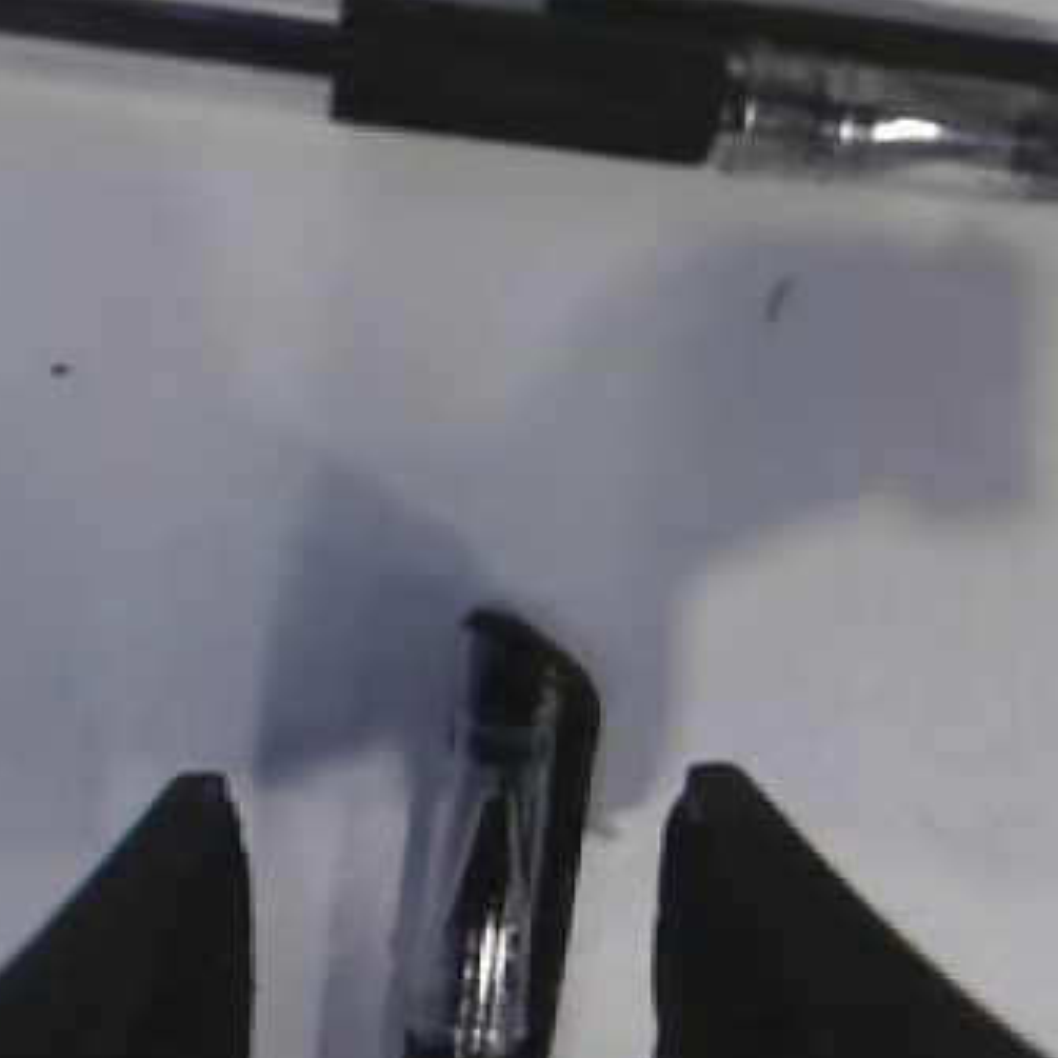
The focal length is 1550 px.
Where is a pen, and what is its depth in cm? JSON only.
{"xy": [506, 819], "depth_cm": 12.9}
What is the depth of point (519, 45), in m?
0.116
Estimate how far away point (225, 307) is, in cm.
12.5
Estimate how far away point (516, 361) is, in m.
0.128
